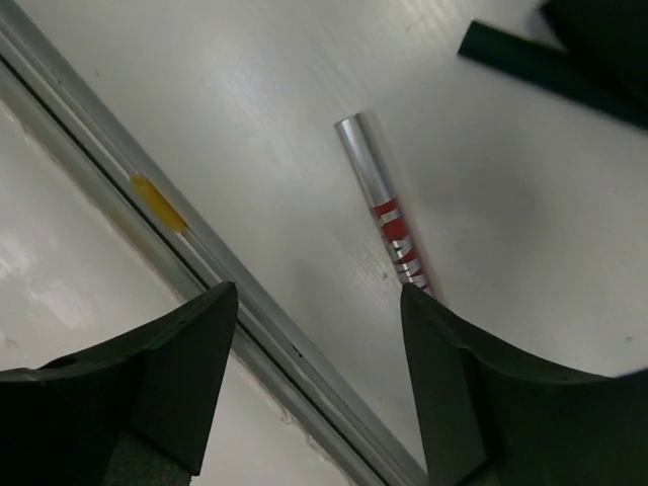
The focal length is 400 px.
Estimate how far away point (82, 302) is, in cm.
25.5
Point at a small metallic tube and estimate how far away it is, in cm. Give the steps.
Location: (358, 141)
Edges: (372, 213), (398, 202)
Size in pixels = √((398 - 372)² + (213 - 202)²) = 28 px
True size ≈ 1.3 cm
Depth = focal length × true size / size in pixels = 400 × 1.3 / 28 = 18.6 cm
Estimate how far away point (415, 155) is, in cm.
17.2
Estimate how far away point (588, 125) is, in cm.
15.2
